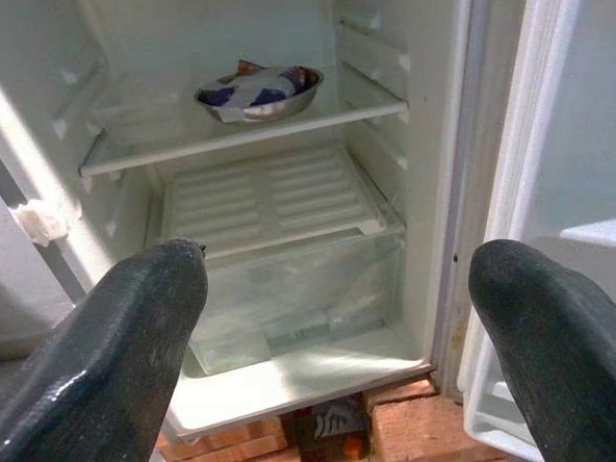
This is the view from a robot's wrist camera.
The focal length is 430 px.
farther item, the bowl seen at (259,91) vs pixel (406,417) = pixel (406,417)
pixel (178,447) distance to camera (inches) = 27.5
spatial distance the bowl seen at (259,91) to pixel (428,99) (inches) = 7.9
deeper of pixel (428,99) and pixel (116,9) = pixel (116,9)
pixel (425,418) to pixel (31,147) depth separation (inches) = 11.4
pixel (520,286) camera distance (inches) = 3.2
